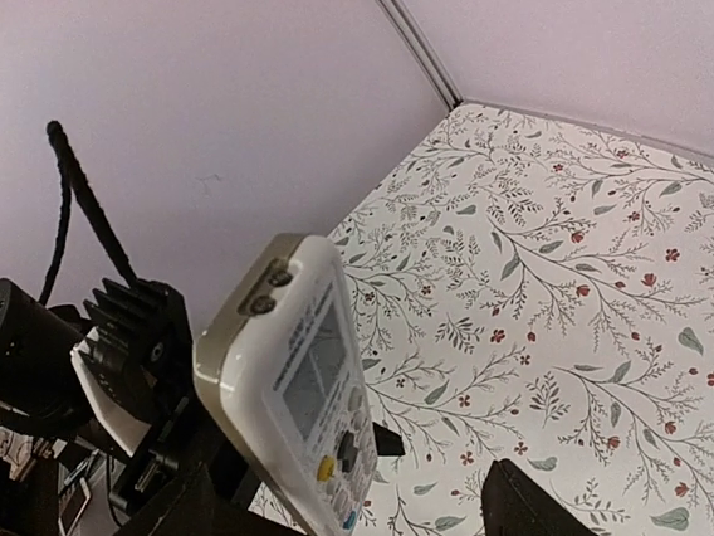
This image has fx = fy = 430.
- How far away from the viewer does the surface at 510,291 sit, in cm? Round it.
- Approximately 47cm
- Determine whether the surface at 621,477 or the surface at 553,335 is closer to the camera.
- The surface at 621,477
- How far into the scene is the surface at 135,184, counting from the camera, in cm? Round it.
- Approximately 62cm
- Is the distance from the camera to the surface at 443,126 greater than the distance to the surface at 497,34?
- Yes
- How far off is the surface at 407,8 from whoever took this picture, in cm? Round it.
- Approximately 67cm
